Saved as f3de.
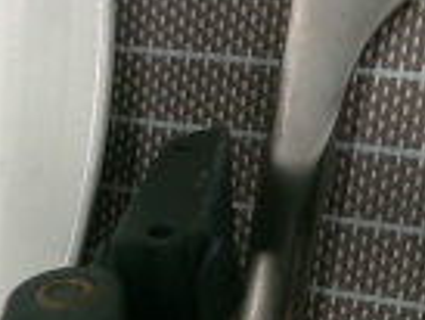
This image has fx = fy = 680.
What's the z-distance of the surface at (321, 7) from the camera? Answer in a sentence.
The surface at (321, 7) appears at a camera distance of 11.2 cm.
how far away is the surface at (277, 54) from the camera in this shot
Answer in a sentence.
In camera coordinates, the surface at (277, 54) has a depth of 11.8 cm.
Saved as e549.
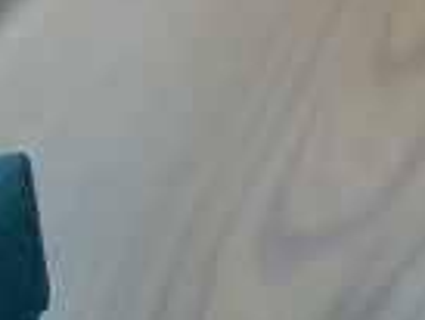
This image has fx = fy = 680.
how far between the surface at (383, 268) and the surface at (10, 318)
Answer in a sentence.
The distance from the surface at (383, 268) to the surface at (10, 318) is 12.0 cm.
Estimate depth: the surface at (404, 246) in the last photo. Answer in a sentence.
The range from the camera to the surface at (404, 246) in the last photo is 18.7 cm.
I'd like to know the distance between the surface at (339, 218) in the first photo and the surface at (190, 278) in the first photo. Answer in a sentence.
A string stretched from the surface at (339, 218) in the first photo to the surface at (190, 278) in the first photo would measure 4.9 cm.
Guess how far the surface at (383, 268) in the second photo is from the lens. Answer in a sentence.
The image puts the surface at (383, 268) in the second photo at a depth of 18.3 cm.
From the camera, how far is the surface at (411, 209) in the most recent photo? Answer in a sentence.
The distance from the camera to the surface at (411, 209) in the most recent photo is 19.2 cm.
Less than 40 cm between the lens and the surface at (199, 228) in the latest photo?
yes
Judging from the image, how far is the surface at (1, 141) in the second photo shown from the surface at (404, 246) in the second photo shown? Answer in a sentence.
A straight line from the surface at (1, 141) in the second photo shown to the surface at (404, 246) in the second photo shown would be 11.9 cm long.
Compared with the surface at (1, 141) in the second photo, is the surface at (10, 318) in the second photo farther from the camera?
no
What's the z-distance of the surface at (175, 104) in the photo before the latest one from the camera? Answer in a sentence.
The camera's distance to the surface at (175, 104) in the photo before the latest one comes out to 12.5 cm.
